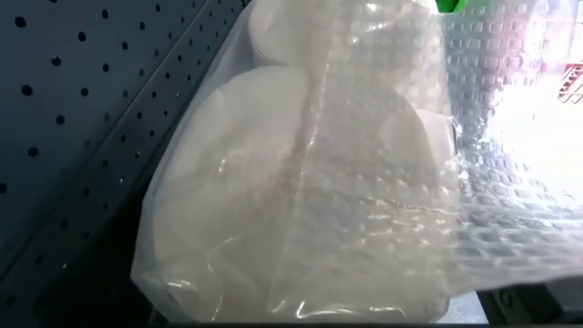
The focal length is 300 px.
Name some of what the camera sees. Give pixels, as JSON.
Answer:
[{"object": "toilet-roll pack", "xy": [301, 182]}]

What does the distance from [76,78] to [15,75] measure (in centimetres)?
3.3

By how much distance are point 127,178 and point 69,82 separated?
0.086 m

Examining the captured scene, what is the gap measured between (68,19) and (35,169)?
9.3 cm

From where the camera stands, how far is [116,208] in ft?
0.804

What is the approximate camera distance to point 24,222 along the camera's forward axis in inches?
7.22

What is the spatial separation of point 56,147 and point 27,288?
0.092m

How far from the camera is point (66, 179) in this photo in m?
0.203

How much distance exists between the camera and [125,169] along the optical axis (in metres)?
0.247

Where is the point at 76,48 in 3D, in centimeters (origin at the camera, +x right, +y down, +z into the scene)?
(-13.5, -7.6, 19.0)

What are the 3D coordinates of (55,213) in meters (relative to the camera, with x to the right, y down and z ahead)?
(-0.156, 0.030, 0.199)

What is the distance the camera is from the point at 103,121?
0.219 meters

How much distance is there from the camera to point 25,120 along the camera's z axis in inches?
6.79

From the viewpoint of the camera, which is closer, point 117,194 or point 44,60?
point 44,60

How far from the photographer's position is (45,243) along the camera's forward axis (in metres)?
0.197

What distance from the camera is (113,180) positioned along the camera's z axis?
237 millimetres
